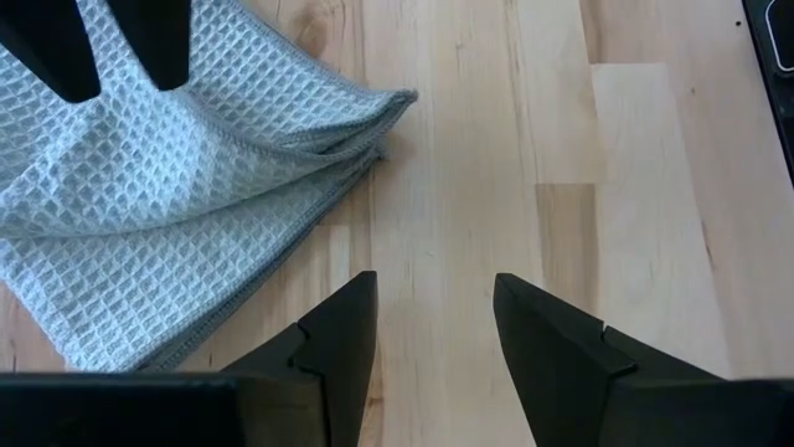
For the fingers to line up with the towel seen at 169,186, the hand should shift 5 in to the left.
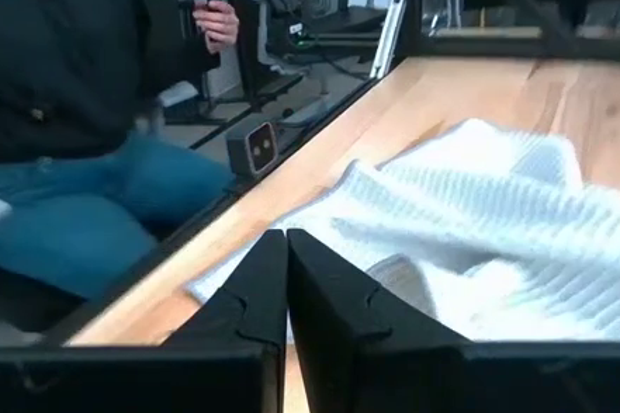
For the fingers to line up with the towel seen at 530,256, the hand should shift 7 in to the right.
